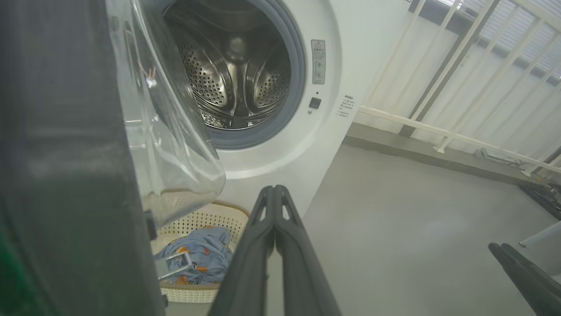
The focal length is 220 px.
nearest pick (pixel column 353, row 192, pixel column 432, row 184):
Pixel column 353, row 192.
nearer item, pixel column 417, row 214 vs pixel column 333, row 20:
Pixel column 333, row 20.
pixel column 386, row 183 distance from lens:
113.0 centimeters.
